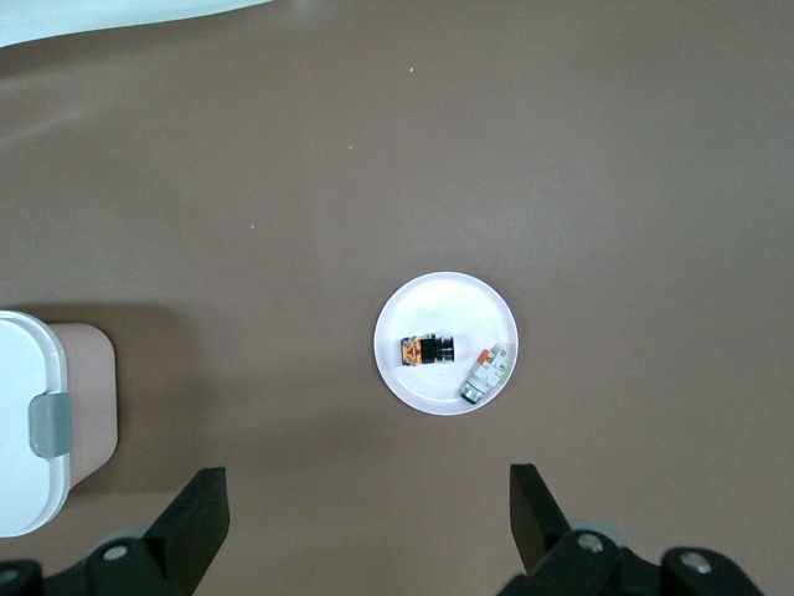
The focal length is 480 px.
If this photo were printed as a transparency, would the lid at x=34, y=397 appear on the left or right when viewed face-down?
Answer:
right
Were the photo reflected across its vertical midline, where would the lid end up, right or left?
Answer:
right
